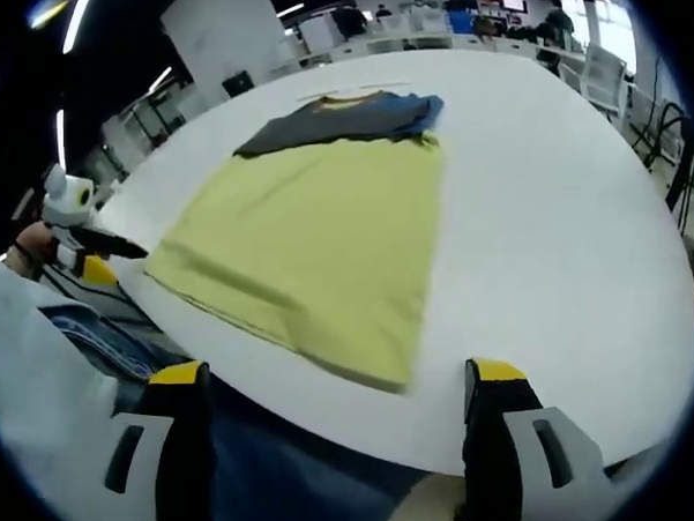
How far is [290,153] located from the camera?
1.035ft

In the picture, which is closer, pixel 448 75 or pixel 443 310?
pixel 443 310

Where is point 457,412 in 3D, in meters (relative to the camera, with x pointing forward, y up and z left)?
(0.100, -0.080, -0.059)

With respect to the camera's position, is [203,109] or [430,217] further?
[203,109]

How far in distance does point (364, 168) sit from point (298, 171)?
3.34 inches

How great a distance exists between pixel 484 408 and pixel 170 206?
525 mm

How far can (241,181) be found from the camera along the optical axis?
1.018 ft

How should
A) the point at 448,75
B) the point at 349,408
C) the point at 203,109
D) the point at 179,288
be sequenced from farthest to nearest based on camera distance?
the point at 203,109 > the point at 448,75 > the point at 179,288 > the point at 349,408

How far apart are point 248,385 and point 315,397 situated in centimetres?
5.1

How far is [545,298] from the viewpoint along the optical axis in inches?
4.58

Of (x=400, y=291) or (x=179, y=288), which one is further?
(x=179, y=288)

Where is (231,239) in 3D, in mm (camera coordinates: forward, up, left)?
(234, 22, 120)

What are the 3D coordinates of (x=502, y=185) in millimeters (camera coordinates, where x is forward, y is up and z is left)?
(178, 66, -139)

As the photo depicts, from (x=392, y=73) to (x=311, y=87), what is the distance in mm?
253

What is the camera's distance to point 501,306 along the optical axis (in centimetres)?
12.5

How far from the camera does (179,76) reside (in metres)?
2.15

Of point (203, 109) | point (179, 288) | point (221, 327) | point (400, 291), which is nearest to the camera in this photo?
point (400, 291)

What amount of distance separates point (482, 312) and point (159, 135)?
7213 millimetres

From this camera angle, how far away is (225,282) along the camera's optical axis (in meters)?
0.20

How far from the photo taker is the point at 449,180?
0.20m

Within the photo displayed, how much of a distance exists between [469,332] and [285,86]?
1018 millimetres

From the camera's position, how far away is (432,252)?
0.526 feet

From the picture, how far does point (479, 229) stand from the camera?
16.1 cm
